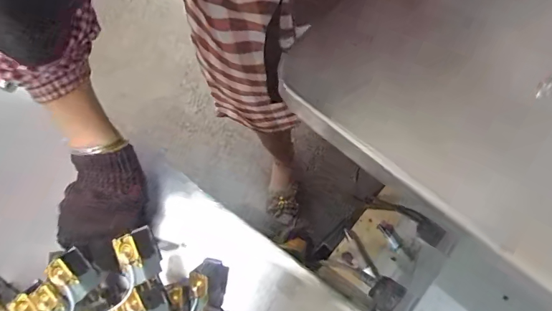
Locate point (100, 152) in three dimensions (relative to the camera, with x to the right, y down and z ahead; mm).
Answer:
(-193, -3, 441)

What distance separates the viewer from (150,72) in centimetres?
132.4

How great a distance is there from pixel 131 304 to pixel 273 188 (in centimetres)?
81.2

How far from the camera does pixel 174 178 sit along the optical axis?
22.24 inches

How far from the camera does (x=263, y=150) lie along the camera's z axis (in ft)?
4.141

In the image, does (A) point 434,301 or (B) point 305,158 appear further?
(B) point 305,158

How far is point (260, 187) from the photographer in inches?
47.81

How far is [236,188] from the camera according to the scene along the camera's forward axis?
1232 mm

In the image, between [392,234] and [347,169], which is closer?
[392,234]

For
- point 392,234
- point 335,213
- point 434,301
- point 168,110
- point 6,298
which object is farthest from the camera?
point 168,110

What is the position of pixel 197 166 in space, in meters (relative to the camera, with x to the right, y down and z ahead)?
(-0.249, 0.035, 1.276)

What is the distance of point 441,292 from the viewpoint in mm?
358

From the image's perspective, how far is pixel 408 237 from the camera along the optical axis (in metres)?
0.551

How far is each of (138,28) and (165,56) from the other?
120 millimetres

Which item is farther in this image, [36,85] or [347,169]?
[347,169]

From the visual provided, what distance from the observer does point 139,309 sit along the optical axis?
0.403m

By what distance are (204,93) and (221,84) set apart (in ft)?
2.518

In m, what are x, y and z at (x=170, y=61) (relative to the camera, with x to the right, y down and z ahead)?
(-0.354, -0.315, 1.356)

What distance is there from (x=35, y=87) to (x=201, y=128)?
94.3 centimetres

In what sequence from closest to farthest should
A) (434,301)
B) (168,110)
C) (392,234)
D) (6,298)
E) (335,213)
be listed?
1. (434,301)
2. (6,298)
3. (392,234)
4. (335,213)
5. (168,110)

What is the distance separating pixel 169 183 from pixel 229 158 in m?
0.722

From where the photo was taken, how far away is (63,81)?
0.388 m
